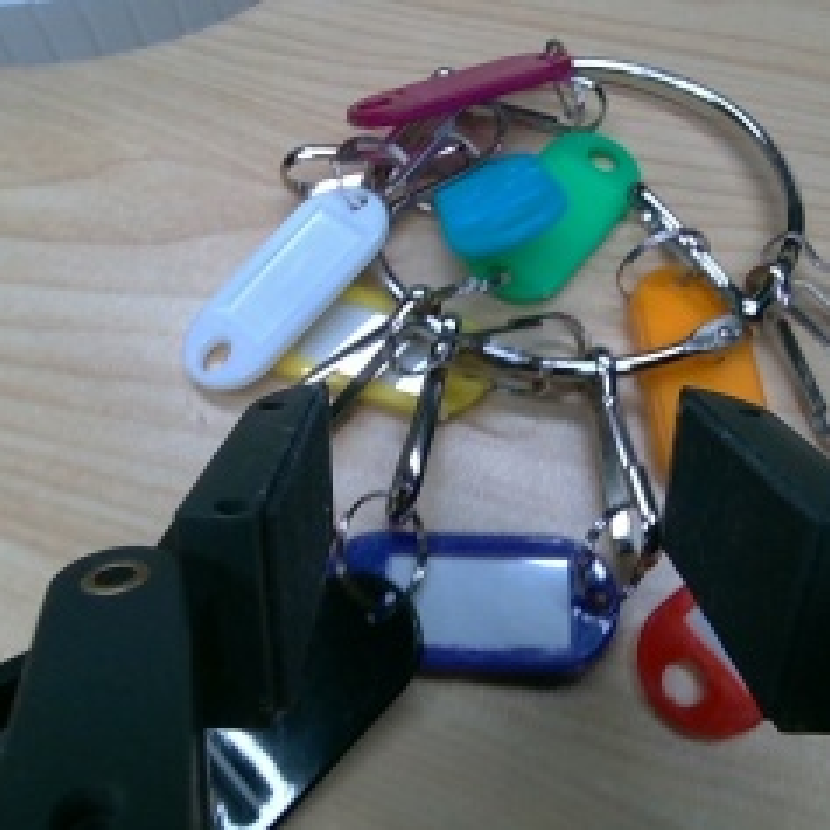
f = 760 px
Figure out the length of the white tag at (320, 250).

Around 0.048 m long.

